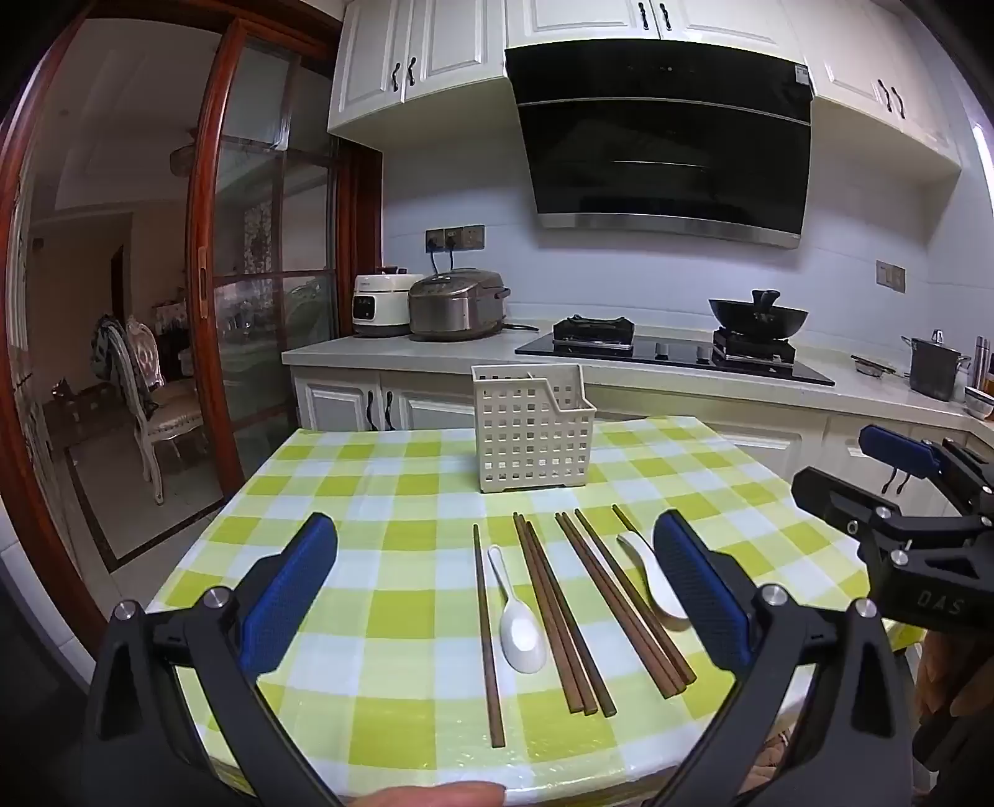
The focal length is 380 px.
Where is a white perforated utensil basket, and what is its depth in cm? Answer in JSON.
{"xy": [533, 410], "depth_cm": 45.1}
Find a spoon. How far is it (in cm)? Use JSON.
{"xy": [522, 642], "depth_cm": 24.3}
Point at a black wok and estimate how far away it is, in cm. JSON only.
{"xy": [761, 320], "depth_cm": 76.6}
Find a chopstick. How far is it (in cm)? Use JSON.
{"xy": [495, 721], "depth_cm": 19.1}
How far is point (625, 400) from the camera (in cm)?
78.2
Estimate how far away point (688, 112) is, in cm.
73.6
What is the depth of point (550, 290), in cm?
134.4
